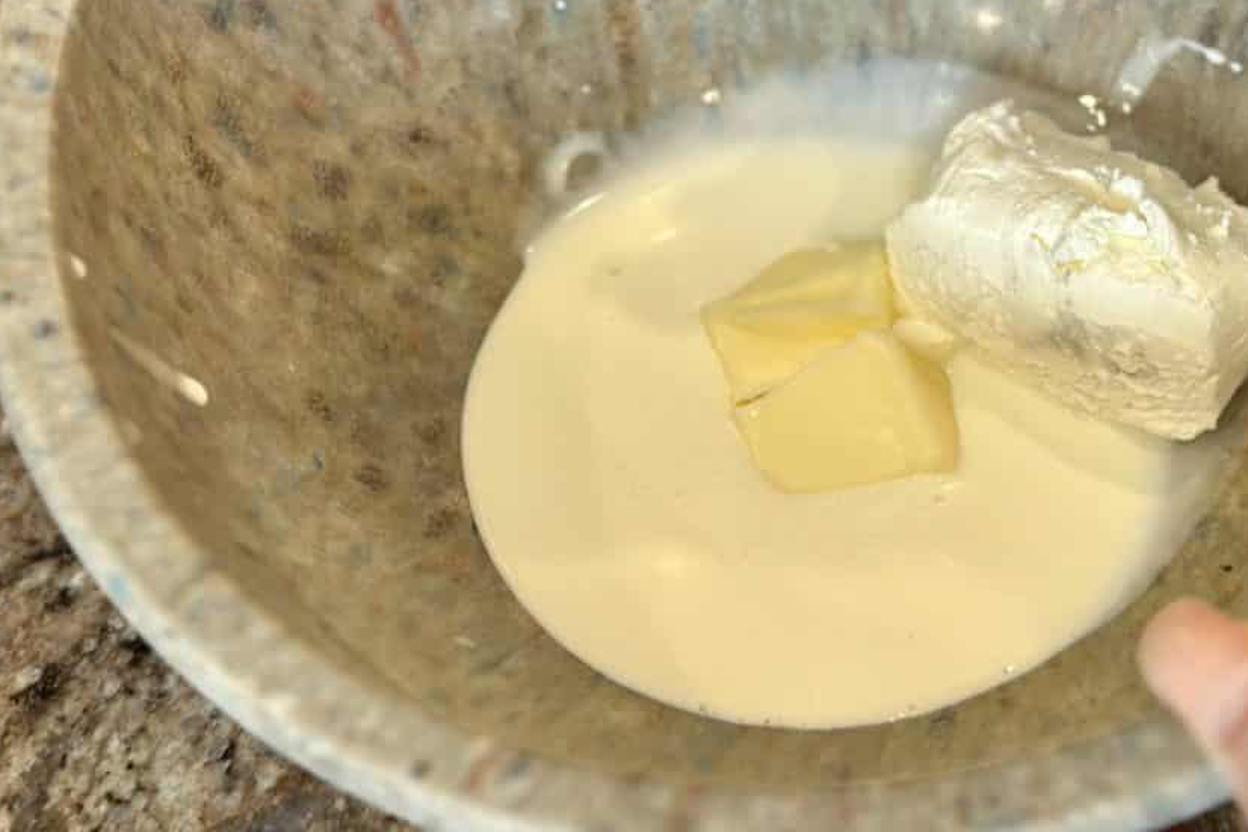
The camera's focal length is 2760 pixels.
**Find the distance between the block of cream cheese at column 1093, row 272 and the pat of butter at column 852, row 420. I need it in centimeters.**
Close to 5.6 cm.

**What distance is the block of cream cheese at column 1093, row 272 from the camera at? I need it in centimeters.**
Depth: 54.8 cm.

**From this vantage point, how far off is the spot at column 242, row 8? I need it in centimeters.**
Around 54.4 cm.

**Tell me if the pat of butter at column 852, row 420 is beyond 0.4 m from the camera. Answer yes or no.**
yes

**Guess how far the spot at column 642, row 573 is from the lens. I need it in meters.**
Roughly 0.541 m from the viewpoint.

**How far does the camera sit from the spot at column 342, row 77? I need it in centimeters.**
Somewhere near 56.0 cm.

